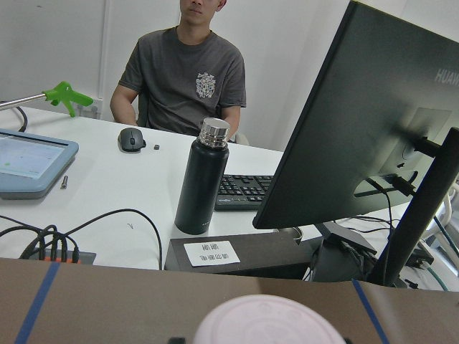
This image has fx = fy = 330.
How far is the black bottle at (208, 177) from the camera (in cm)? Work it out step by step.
Real size ≈ 6.8 cm
Opposite edges: (185, 172), (221, 180)
Apparent size = √((221 − 185)² + (180 − 172)²) = 37 px
Distance from the camera = focal length × real size / apparent size = 330 × 6.8 / 37 = 60.6 cm
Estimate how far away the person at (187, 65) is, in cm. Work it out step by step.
Real size ≈ 49.0 cm
Opposite edges: (127, 61), (245, 70)
Apparent size = √((245 − 127)² + (70 − 61)²) = 118 px
Distance from the camera = focal length × real size / apparent size = 330 × 49.0 / 118 = 137.0 cm
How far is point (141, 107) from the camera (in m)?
1.436
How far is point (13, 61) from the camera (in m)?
1.978
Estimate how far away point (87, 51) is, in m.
2.016
